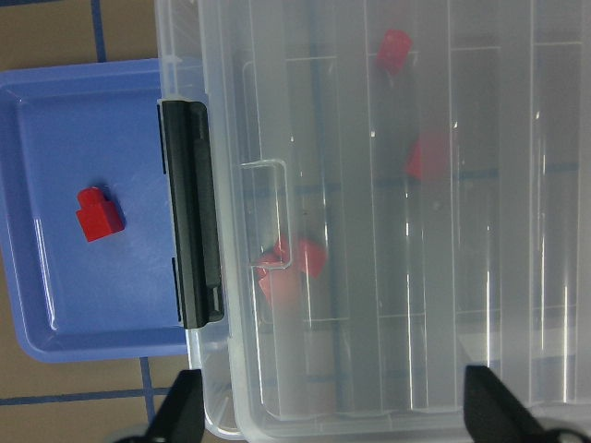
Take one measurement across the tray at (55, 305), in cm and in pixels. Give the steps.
Real size ≈ 33.4 cm
Edges: (71, 65), (99, 359)
Size in the image = √((99 − 71)² + (359 − 65)²) = 295 px
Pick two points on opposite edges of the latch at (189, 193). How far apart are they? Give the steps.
Real size ≈ 17.2 cm
Edges: (181, 100), (201, 328)
Size in the image = √((201 − 181)² + (328 − 100)²) = 229 px
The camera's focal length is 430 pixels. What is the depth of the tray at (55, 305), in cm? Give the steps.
Depth = focal length × real size ÷ size in the image = 430 × 33.4 ÷ 295 = 48.7 cm
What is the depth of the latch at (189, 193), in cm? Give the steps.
Depth = focal length × real size ÷ size in the image = 430 × 17.2 ÷ 229 = 32.3 cm
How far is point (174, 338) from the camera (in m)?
0.507
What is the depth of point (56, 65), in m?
0.480
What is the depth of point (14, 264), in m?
0.481
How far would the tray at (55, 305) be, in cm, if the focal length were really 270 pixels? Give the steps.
Depth = focal length × real size ÷ size in the image = 270 × 33.4 ÷ 295 = 30.6 cm
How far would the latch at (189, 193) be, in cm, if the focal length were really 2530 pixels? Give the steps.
Depth = focal length × real size ÷ size in the image = 2530 × 17.2 ÷ 229 = 190.0 cm
